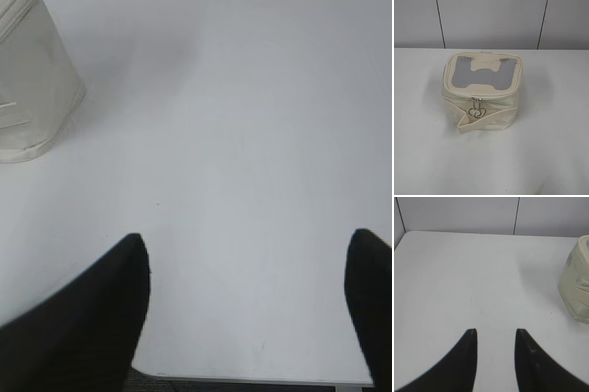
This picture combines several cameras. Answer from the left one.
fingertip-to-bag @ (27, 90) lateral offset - left 0.172 metres
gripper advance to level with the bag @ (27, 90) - 0.227 metres
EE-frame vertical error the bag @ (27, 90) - up 0.006 metres
